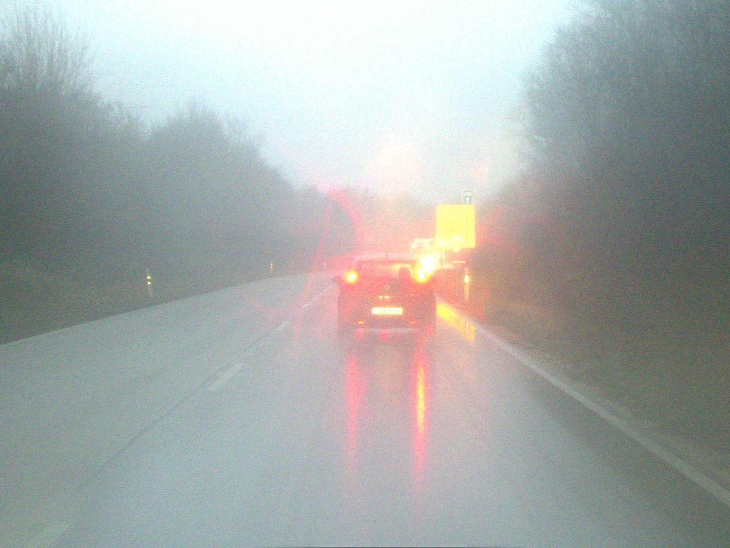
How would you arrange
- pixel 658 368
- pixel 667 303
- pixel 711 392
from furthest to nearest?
pixel 667 303, pixel 658 368, pixel 711 392

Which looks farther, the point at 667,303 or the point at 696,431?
the point at 667,303

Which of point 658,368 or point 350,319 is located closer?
point 658,368

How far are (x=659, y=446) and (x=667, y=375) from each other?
666 cm

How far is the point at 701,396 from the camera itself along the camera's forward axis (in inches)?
612

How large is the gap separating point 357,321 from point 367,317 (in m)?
0.20

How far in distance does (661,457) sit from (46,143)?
4259 cm

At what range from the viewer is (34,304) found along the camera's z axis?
3809 cm

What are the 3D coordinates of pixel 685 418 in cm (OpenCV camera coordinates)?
(285, 127, 1387)

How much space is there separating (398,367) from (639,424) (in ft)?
38.0

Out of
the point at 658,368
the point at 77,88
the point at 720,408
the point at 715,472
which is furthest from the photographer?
the point at 77,88

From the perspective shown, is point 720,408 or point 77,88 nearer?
point 720,408

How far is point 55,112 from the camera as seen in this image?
52.0 meters

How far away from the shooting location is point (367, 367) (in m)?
25.2

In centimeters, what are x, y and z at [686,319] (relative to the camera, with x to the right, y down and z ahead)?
(707, 99, 3426)

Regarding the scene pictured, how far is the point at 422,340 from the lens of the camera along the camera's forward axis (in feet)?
83.0

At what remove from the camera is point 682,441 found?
499 inches

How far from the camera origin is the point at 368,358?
82.7 feet

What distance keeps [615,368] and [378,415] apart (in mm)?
7007

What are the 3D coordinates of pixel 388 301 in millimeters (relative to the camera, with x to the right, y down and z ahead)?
(369, 433, 25248)

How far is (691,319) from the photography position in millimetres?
34053

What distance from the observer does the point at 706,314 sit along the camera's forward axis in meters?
34.2

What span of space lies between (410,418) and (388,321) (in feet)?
5.26
